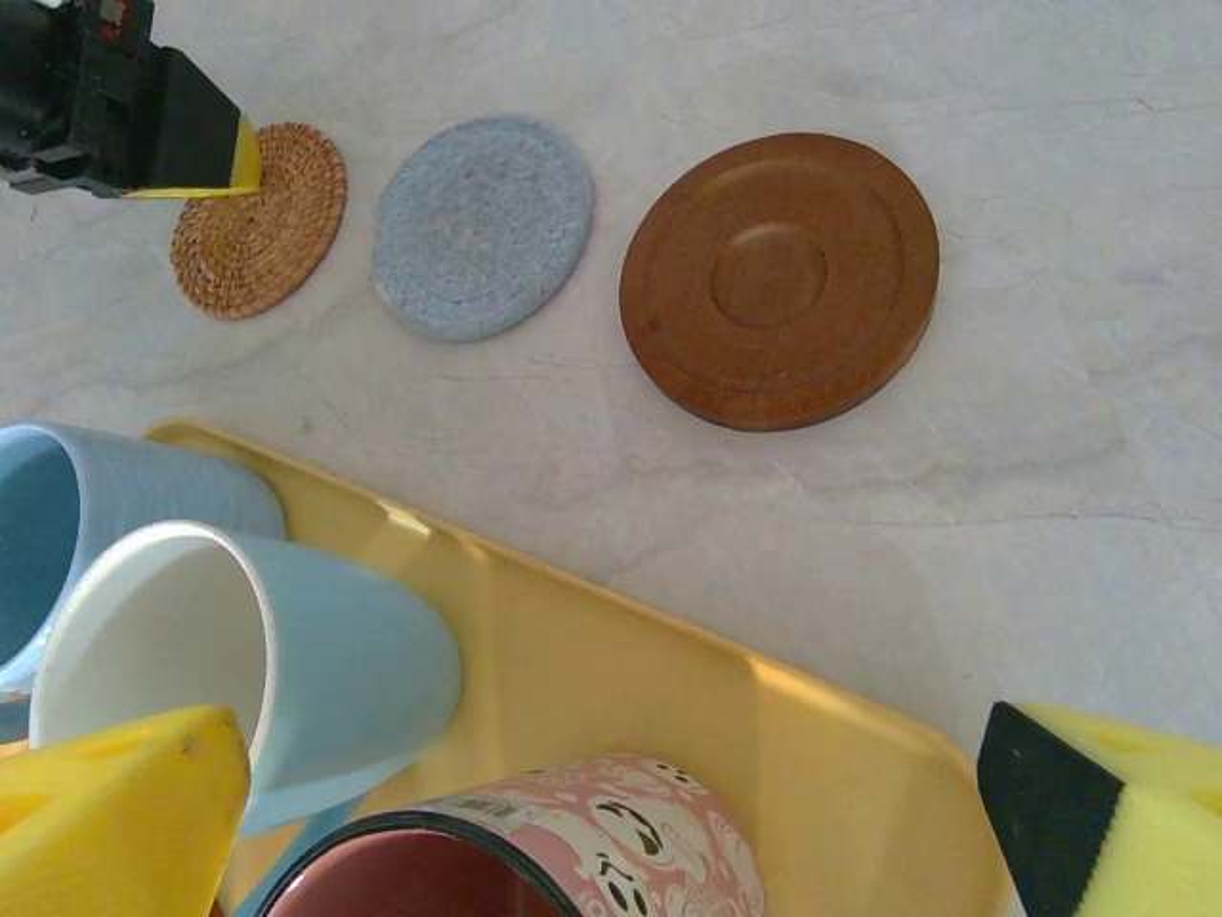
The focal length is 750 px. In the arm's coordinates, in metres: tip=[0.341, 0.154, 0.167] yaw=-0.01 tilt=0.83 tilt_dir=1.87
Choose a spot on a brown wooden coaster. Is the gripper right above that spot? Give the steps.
Brown wooden coaster: at (778, 285)
Going straight down, the gripper lands at: (772, 721)
Gap right in the image ≈ 0.015 m
Gap up in the image ≈ 0.143 m
Image right, in the arm's axes = (cos(yaw), sin(yaw)) = (cos(-0.01), sin(-0.01)) = (1.000, -0.010)
Image up, in the arm's axes = (-sin(yaw), cos(yaw)) = (0.010, 1.000)
Move = gap right × image right + gap up × image up = 0.015 × (1.000, -0.010) + 0.143 × (0.010, 1.000) = (0.016, 0.143) m
Target = tip + move = (0.341, 0.154) + (0.016, 0.143) = (0.357, 0.297) m
Distance to move = √(0.016² + 0.143²) = 0.144 m
Lined up (within 0.02 m)? 0.144 ≥ 0.02, so no
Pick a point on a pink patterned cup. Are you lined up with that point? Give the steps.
Pink patterned cup: at (617, 835)
Going straight down, the gripper lands at: (772, 721)
Gap right in the image ≈ -0.023 m
Gap up in the image ≈ -0.021 m
Image right, in the arm's axes = (cos(yaw), sin(yaw)) = (cos(-0.01), sin(-0.01)) = (1.000, -0.010)
Image up, in the arm's axes = (-sin(yaw), cos(yaw)) = (0.010, 1.000)
Move = gap right × image right + gap up × image up = -0.023 × (1.000, -0.010) + (-0.021) × (0.010, 1.000) = (-0.023, -0.021) m
Target = tip + move = (0.341, 0.154) + (-0.023, -0.021) = (0.318, 0.133) m
Distance to move = √((-0.023)² + (-0.021)²) = 0.031 m
Lined up (within 0.02 m)? 0.031 ≥ 0.02, so no
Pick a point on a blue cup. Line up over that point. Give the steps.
Blue cup: at (58, 533)
Going straight down, the gripper lands at: (772, 721)
Gap right in the image ≈ -0.278 m
Gap up in the image ≈ 0.074 m
Image right, in the arm's axes = (cos(yaw), sin(yaw)) = (cos(-0.01), sin(-0.01)) = (1.000, -0.010)
Image up, in the arm's axes = (-sin(yaw), cos(yaw)) = (0.010, 1.000)
Move = gap right × image right + gap up × image up = -0.278 × (1.000, -0.010) + 0.074 × (0.010, 1.000) = (-0.277, 0.077) m
Target = tip + move = (0.341, 0.154) + (-0.277, 0.077) = (0.064, 0.231) m
Distance to move = √((-0.277)² + 0.077²) = 0.288 m
Already lined up (within 0.02 m)? 0.288 ≥ 0.02, so no
